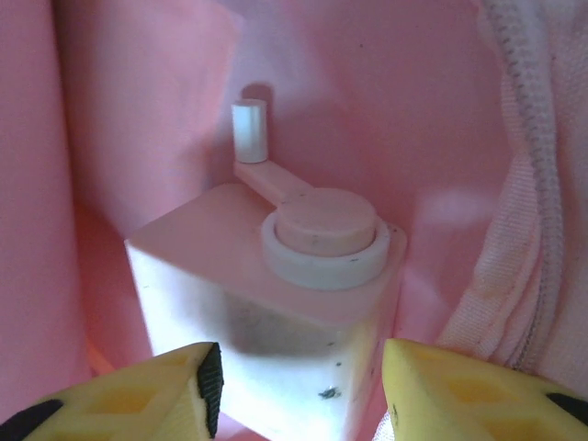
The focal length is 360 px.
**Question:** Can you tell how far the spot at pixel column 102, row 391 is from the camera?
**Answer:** about 6.7cm

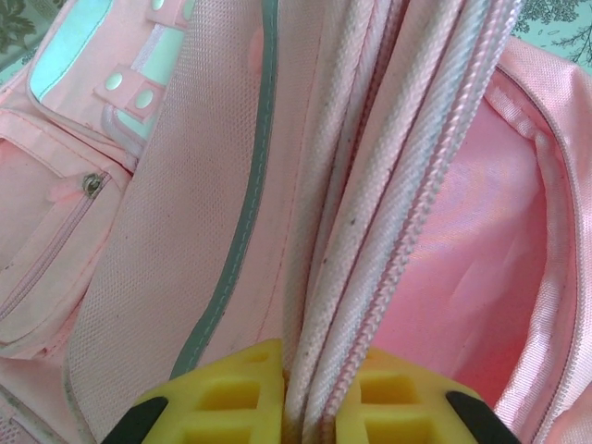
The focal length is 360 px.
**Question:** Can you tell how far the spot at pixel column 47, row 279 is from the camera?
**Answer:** about 19.7cm

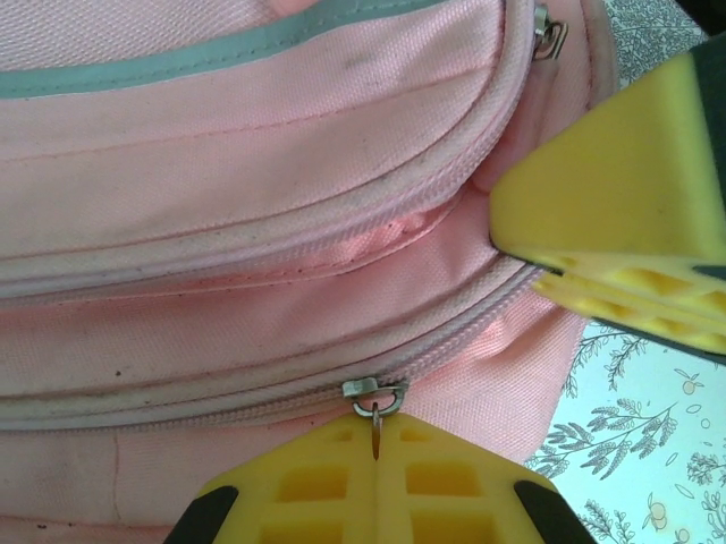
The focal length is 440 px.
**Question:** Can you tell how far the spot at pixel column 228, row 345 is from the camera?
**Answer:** about 10.0cm

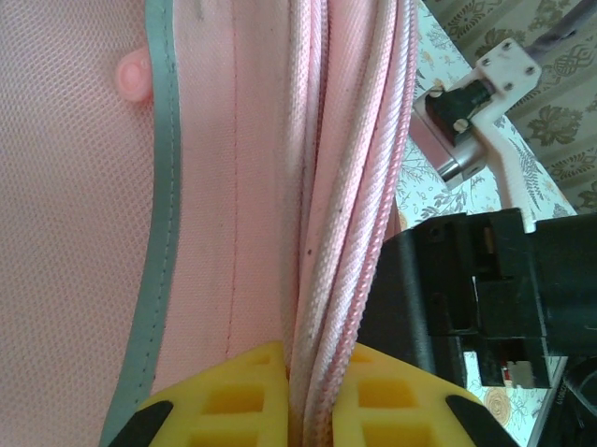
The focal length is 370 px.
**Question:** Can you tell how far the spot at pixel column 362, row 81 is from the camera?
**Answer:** about 6.3cm

